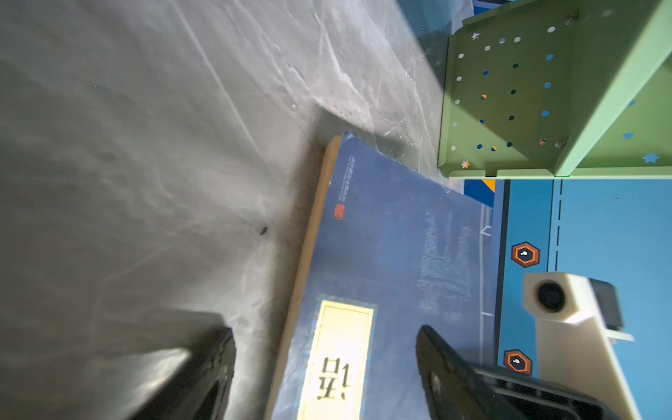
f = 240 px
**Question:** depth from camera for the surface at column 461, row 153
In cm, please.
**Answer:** 30.8 cm

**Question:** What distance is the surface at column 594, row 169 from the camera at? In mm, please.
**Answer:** 232 mm

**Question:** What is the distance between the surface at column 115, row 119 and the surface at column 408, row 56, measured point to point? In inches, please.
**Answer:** 9.3 in

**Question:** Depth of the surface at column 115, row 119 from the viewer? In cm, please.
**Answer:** 6.7 cm

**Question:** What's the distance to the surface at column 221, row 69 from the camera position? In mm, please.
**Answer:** 89 mm

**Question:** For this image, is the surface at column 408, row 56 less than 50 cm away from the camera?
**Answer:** yes

